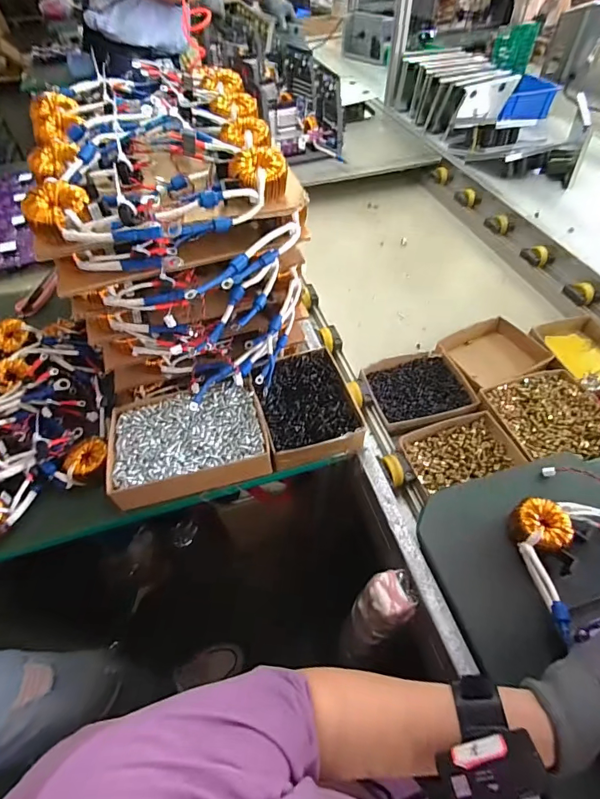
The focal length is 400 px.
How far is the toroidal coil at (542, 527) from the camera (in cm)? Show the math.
Endpoints: (509, 525), (573, 525)
True span ≈ 7.5 cm
Span in pixels = 573 - 509 = 64 px
Depth = focal length · true span / span in pixels = 400 · 7.5 / 64 = 46.9 cm
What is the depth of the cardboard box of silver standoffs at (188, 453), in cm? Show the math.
Endpoints: (106, 463), (266, 422)
True span ≈ 23.7 cm
Span in pixels = √((266 - 106)² + (463 - 422)²) = 165 px
Depth = focal length · true span / span in pixels = 400 · 23.7 / 165 = 57.5 cm
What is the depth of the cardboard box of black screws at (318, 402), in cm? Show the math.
Endpoints: (294, 354), (322, 461)
True span ≈ 16.6 cm
Span in pixels = √((322 - 294)² + (461 - 354)²) = 111 px
Depth = focal length · true span / span in pixels = 400 · 16.6 / 111 = 59.8 cm
